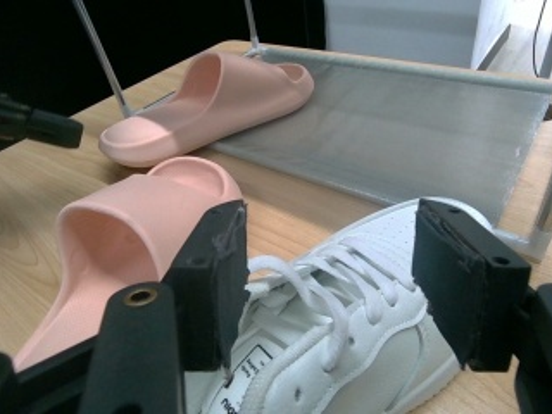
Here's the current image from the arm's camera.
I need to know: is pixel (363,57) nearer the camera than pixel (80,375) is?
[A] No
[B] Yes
A
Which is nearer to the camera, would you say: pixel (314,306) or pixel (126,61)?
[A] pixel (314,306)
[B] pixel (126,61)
A
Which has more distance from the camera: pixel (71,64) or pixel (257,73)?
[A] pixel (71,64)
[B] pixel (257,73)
A
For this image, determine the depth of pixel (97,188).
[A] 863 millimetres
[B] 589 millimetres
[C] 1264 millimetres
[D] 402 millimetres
D
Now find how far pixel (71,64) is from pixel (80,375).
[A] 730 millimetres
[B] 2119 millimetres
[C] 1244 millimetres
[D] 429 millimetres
C
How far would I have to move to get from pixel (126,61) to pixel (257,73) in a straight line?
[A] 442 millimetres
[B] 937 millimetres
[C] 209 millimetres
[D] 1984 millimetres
B
